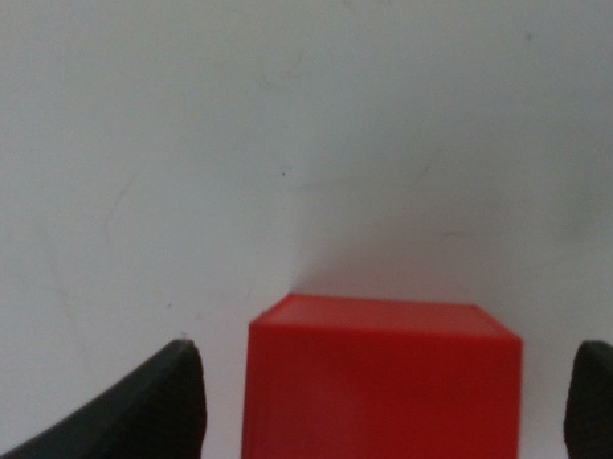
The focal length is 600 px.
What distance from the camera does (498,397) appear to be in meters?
0.141

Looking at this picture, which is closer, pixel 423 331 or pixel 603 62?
pixel 423 331

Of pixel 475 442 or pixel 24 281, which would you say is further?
pixel 24 281

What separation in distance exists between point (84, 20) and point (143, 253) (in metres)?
0.062

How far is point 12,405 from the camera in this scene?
0.540ft

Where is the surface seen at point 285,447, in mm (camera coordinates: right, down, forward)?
(-4, 39, 109)

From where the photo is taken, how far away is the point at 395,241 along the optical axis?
15.3cm

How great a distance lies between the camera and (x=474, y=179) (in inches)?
5.93

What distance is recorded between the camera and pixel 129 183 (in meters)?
0.160

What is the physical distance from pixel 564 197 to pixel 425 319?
0.053m

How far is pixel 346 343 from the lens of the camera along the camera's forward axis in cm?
10.7

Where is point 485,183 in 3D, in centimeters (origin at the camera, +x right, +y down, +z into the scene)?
(4.6, -1.2, 15.0)

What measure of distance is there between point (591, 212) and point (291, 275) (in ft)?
0.256

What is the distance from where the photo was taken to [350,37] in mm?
152

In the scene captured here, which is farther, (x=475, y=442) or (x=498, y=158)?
(x=498, y=158)

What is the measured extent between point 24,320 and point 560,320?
0.139 metres

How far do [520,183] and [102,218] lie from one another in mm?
108

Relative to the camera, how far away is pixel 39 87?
0.530 ft

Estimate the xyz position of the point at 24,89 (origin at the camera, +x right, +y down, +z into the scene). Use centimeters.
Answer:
(-7.3, -3.6, 16.2)

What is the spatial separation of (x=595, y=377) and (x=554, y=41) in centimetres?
8.7

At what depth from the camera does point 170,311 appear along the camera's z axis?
0.523ft
